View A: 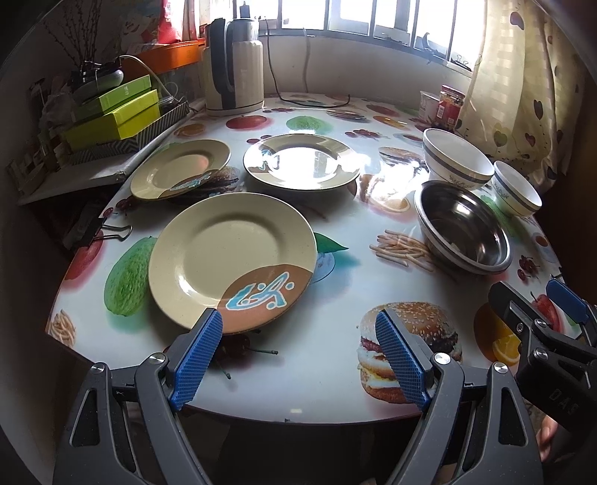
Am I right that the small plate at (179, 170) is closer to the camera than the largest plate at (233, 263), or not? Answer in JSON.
{"estimate": false}
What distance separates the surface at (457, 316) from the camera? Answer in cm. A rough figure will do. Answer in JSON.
{"estimate_cm": 16}
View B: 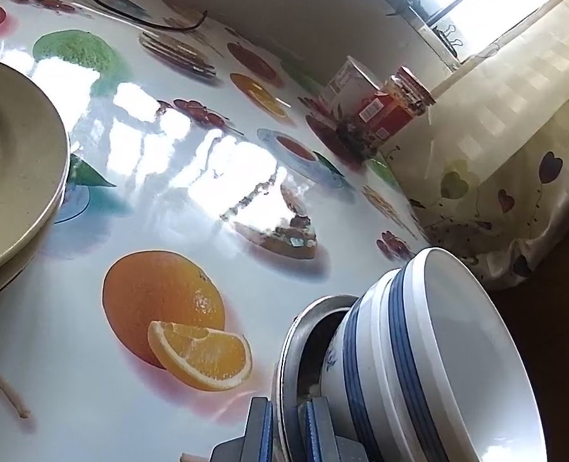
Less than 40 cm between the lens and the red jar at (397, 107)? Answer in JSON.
{"estimate": false}
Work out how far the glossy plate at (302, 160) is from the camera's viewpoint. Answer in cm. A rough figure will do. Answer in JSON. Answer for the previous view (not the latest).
{"estimate_cm": 29}
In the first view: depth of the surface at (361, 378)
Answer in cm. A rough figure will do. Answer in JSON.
{"estimate_cm": 14}
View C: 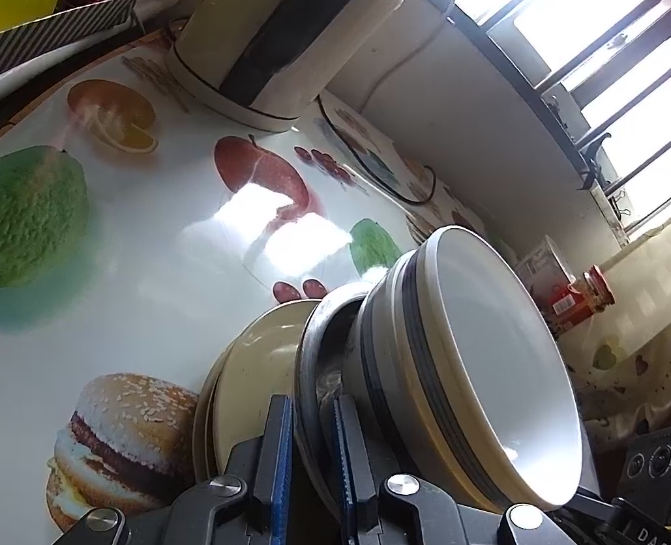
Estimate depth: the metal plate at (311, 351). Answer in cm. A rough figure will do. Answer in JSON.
{"estimate_cm": 13}
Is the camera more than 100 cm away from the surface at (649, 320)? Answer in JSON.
{"estimate": false}
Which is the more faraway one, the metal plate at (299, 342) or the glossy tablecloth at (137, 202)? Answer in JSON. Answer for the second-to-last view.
{"estimate": "glossy tablecloth"}
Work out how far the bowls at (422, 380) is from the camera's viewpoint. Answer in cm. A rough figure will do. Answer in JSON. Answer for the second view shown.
{"estimate_cm": 9}
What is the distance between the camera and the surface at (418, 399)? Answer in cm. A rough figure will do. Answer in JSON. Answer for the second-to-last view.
{"estimate_cm": 9}
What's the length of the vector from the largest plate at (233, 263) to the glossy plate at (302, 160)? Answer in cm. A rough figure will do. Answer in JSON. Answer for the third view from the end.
{"estimate_cm": 18}
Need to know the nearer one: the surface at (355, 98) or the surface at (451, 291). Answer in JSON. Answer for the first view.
{"estimate": "surface at (451, 291)"}
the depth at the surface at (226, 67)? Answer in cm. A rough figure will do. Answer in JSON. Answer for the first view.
{"estimate_cm": 31}
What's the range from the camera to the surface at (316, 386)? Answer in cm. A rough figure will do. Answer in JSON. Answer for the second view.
{"estimate_cm": 13}
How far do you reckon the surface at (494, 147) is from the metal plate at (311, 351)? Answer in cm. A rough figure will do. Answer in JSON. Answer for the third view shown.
{"estimate_cm": 61}
